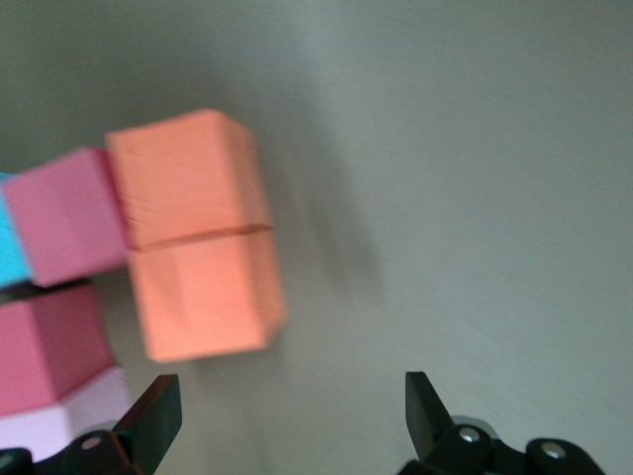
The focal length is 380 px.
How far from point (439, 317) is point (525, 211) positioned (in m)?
0.08

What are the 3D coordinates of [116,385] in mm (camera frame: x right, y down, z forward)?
(-139, 100, 260)

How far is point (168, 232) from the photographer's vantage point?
0.19 m

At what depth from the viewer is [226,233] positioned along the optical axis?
0.19 meters

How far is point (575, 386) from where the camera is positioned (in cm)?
23.6

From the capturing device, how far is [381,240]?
0.797 feet

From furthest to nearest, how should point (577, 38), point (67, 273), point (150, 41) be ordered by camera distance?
point (150, 41) > point (577, 38) > point (67, 273)

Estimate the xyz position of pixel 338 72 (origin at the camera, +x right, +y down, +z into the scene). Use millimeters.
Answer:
(12, -104, 239)

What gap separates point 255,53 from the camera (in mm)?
244

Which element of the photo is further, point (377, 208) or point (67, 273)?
point (377, 208)

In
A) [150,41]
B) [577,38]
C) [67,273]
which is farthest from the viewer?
[150,41]

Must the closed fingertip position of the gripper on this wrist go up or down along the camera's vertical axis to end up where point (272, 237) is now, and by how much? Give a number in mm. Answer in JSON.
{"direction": "up", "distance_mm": 60}

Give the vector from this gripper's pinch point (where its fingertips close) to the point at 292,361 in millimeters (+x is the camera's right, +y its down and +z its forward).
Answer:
(-7, 22, 91)

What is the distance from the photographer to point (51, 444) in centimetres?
21.2

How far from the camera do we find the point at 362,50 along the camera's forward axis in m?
0.24

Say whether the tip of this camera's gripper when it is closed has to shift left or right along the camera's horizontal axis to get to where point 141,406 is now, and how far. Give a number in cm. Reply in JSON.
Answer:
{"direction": "left", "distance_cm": 4.6}

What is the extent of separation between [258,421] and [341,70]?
0.24 m

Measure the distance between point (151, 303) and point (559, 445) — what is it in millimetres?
181

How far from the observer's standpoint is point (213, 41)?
246mm

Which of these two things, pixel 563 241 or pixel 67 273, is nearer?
pixel 67 273

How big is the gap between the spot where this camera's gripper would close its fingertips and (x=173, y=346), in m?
0.07

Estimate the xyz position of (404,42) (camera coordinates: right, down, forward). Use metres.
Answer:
(0.052, -0.121, 0.234)

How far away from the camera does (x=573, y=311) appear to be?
0.765 feet

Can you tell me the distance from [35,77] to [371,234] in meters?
0.25

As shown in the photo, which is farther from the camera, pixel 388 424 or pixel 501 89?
pixel 388 424

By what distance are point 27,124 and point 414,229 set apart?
0.27 m

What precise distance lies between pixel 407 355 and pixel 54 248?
21.4cm
